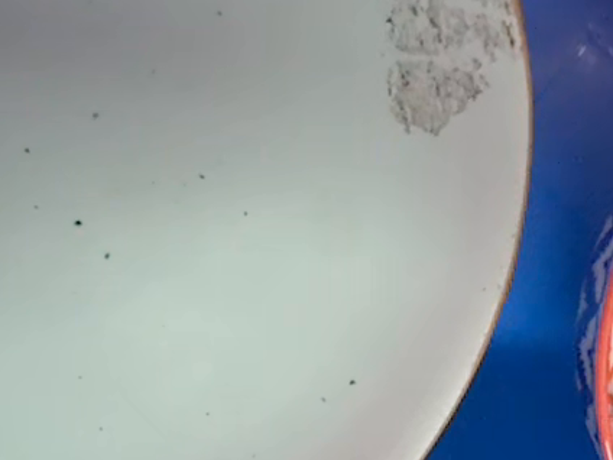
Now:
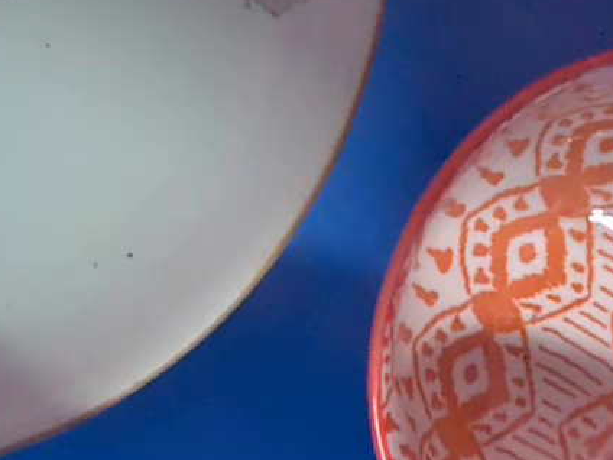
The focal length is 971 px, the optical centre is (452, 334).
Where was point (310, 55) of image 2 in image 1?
[475, 158]
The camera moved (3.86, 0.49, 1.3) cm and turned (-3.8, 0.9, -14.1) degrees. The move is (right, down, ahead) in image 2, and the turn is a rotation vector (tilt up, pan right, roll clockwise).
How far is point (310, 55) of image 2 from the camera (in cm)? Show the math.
Match in image 1: (475, 158)
Lens distortion: small, but non-square pixels can throw off triangulation
Estimated depth: about 18.6 cm
